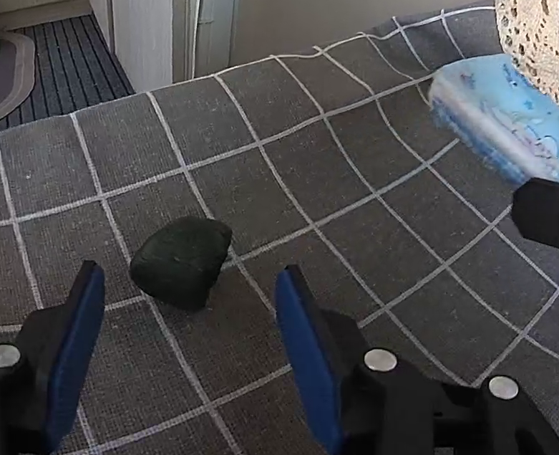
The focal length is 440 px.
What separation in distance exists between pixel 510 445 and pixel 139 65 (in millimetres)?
820

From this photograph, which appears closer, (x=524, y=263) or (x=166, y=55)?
(x=524, y=263)

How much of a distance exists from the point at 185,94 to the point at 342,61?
0.282ft

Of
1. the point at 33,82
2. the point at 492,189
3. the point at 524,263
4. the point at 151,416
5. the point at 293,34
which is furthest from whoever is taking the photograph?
the point at 33,82

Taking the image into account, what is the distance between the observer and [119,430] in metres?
0.101

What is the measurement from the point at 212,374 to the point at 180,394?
1.1 centimetres

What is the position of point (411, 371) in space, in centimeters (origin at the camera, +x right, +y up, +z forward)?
(2.7, -2.9, 8.2)

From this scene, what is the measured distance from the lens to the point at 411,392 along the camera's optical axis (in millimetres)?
76

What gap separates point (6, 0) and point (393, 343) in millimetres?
1431

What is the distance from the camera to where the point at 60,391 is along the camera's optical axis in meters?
0.071

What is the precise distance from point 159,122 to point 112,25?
901 millimetres

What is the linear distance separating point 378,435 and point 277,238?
0.095m

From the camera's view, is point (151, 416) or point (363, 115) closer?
point (151, 416)

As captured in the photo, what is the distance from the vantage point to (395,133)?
0.643 ft

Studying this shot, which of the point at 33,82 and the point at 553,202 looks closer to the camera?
the point at 553,202

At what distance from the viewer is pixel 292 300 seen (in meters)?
0.109

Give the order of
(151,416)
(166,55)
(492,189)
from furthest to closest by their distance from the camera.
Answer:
(166,55), (492,189), (151,416)

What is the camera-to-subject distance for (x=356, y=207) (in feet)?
0.560

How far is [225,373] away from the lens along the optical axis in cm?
12.1

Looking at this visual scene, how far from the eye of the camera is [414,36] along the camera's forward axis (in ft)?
0.772

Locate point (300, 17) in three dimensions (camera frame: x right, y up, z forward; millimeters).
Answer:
(27, 200, 392)

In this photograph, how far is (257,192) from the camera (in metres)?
0.166

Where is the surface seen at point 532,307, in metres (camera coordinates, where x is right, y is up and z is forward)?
(0.097, -0.033, 0.145)
